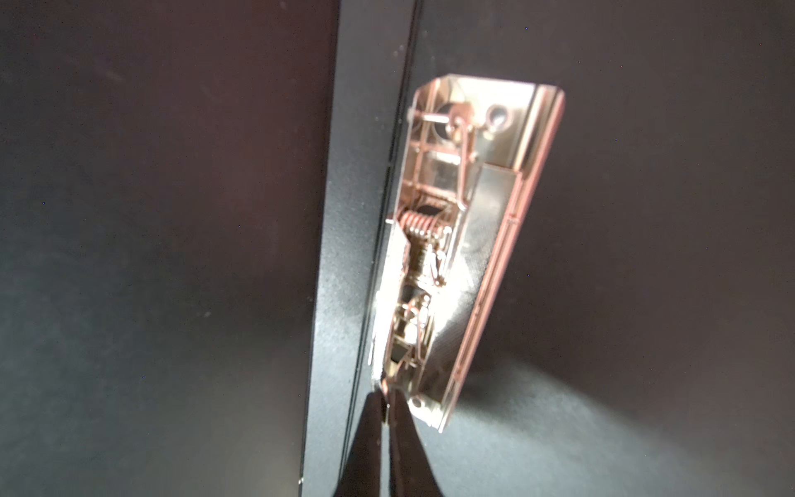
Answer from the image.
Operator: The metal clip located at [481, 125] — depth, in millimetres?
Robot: It's about 64 mm away.
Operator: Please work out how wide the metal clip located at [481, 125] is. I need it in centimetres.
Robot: 3.4 cm wide.
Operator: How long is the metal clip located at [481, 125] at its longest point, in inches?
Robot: around 3.5 in
